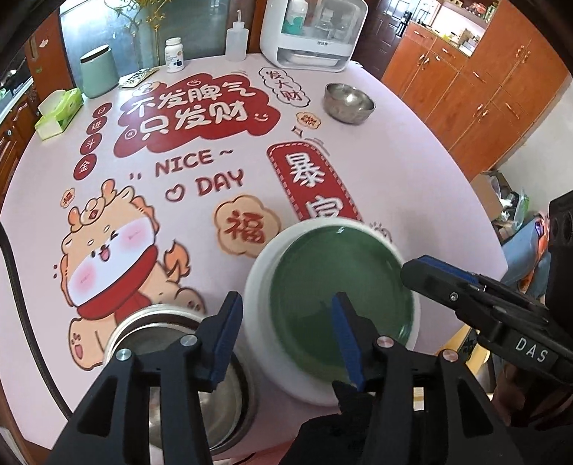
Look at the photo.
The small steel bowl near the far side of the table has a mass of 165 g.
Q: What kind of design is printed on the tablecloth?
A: Cartoon animals and lettering
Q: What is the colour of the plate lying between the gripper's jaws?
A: The plate is dark green.
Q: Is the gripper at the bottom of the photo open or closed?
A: The gripper is open.
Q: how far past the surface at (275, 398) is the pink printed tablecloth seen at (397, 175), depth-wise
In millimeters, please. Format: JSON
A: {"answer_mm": 195}
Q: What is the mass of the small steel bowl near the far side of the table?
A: 165 g
